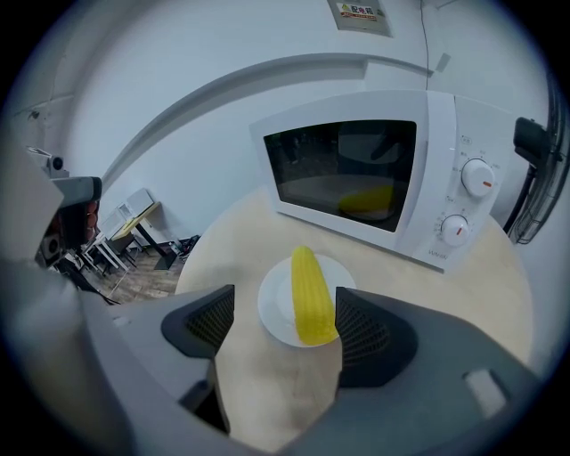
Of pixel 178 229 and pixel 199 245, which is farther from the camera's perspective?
pixel 178 229

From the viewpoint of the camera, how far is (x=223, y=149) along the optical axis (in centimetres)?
105.8

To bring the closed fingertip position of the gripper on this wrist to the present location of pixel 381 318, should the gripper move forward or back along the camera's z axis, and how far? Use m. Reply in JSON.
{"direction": "back", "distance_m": 0.065}

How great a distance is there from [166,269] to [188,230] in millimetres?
662

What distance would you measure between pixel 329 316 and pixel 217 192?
149.9cm

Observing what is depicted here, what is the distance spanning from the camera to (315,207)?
0.955ft

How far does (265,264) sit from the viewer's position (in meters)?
0.27

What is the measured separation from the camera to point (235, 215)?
475 mm

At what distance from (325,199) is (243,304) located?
250 millimetres

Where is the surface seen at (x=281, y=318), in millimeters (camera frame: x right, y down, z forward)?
(-6, 135, 171)

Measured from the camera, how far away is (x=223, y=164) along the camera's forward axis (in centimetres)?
114.4

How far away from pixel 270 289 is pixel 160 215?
231.6 cm

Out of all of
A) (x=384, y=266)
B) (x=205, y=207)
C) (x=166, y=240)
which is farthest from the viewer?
(x=166, y=240)

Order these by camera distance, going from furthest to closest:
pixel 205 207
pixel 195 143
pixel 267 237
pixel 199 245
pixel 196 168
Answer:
pixel 205 207, pixel 196 168, pixel 195 143, pixel 199 245, pixel 267 237

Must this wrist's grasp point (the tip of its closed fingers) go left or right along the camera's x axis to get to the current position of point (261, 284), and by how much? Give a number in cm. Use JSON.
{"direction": "left", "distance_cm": 3.9}

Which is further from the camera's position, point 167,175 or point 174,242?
point 174,242

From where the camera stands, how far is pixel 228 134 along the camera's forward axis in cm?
98.1

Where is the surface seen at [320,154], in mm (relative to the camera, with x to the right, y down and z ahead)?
(58, -120, 211)

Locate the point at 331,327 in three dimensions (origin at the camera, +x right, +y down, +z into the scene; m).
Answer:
(0.054, 0.121, 0.132)

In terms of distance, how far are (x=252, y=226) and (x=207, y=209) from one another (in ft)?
4.57

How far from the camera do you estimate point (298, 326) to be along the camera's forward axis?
0.468 feet

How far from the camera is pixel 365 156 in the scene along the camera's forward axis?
16.3 centimetres

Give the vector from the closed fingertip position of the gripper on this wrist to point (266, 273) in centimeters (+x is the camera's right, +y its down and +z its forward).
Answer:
(-3.1, 4.3, 14.5)

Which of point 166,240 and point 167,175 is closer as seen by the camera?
point 167,175

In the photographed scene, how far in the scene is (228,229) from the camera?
1.342 feet

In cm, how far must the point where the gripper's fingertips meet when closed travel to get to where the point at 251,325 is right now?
13.4

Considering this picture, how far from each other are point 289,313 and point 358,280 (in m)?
0.12
